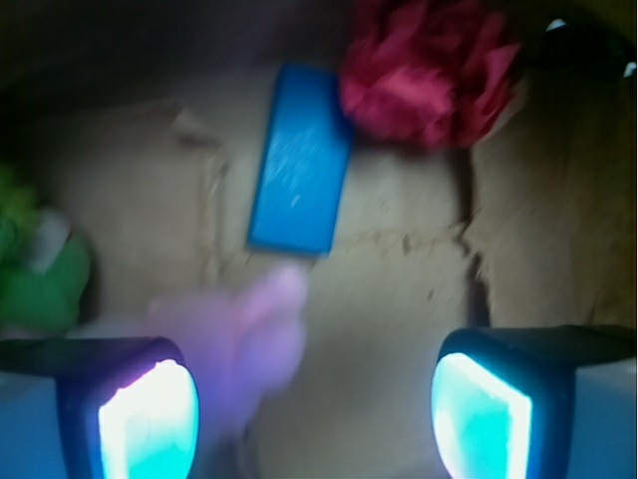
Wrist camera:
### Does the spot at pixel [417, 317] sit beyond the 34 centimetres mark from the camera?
No

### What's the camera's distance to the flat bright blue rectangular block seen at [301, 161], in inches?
About 4.8 inches

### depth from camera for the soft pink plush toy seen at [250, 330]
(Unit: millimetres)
About 131 millimetres

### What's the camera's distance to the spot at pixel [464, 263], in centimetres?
About 14.2 centimetres

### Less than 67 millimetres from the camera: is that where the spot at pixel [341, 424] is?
No

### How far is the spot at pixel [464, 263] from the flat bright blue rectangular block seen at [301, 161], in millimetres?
About 84 millimetres

